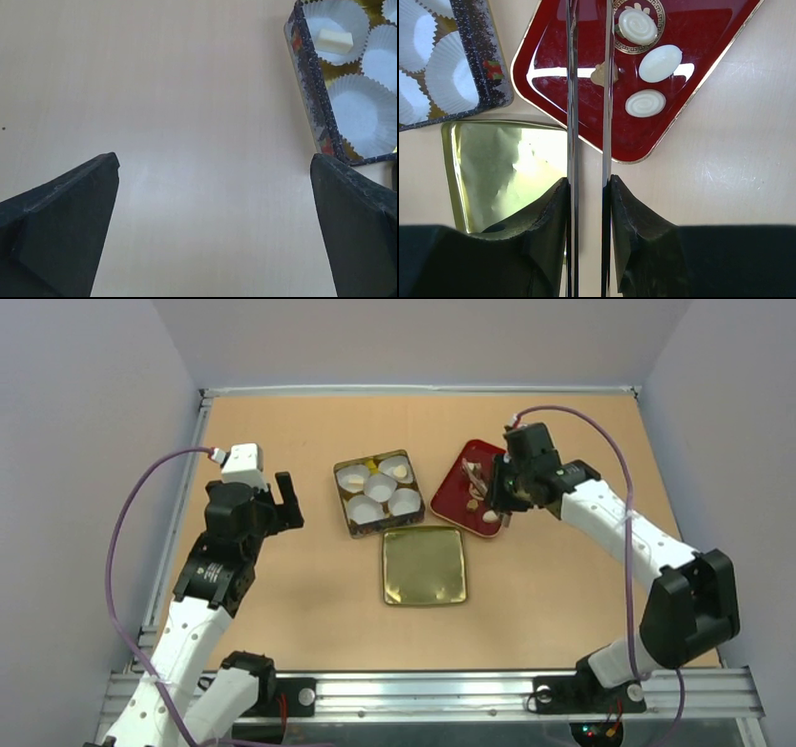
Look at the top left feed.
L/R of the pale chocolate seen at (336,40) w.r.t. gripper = right
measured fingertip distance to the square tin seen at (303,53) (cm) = 23.4
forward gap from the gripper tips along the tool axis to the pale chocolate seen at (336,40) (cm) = 21.4
